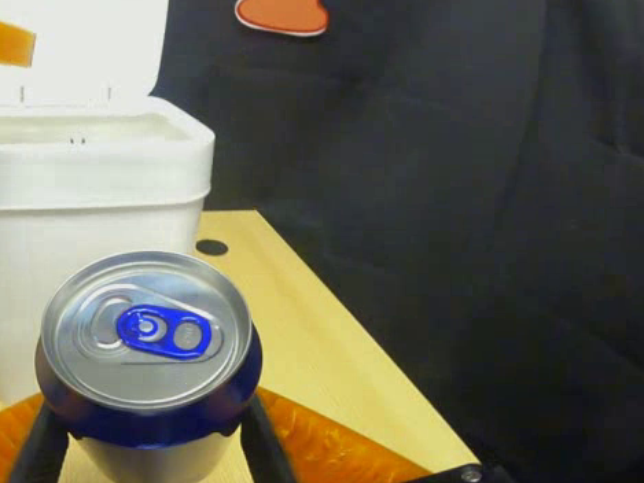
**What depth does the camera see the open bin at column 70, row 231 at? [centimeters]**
23.5 cm.

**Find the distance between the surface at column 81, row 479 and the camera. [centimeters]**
27.3 cm or so.

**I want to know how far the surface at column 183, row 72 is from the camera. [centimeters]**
Approximately 57.4 cm.

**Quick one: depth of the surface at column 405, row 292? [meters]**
Depth: 0.892 m.

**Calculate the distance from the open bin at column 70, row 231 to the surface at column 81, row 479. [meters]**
About 0.240 m apart.

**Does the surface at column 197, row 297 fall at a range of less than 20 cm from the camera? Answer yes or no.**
Yes.

